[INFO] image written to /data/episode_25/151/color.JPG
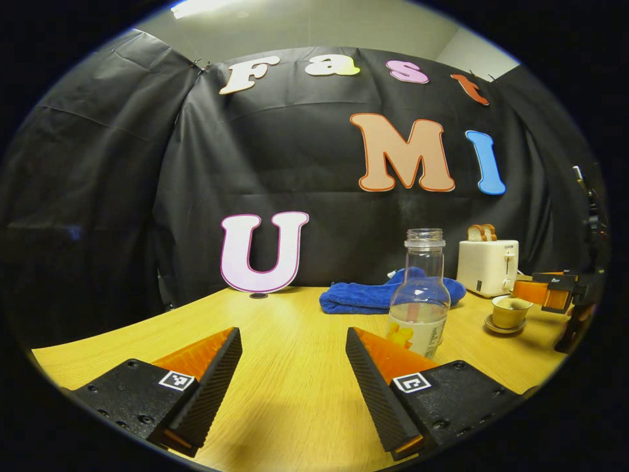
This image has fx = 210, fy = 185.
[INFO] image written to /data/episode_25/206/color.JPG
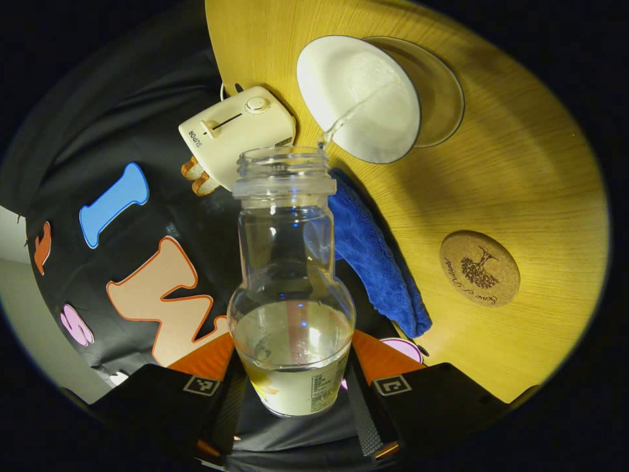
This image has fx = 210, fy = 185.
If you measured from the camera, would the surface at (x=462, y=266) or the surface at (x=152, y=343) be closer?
The surface at (x=462, y=266)
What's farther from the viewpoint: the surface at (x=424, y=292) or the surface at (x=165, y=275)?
The surface at (x=165, y=275)
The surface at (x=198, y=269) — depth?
0.438 meters
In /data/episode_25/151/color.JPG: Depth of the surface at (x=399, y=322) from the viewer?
0.166 meters
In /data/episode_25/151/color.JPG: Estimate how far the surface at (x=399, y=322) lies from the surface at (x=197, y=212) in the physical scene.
0.645 meters
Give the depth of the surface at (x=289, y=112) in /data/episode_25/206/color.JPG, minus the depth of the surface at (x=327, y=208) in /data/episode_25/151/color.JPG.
-0.349 meters
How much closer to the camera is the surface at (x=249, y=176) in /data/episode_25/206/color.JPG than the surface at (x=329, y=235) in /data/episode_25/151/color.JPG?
0.551 meters
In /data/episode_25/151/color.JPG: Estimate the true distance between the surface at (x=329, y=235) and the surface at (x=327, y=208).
0.093 meters
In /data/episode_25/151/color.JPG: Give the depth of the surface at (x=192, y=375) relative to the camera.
0.068 meters
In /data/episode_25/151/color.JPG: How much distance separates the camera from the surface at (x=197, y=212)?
0.593 meters
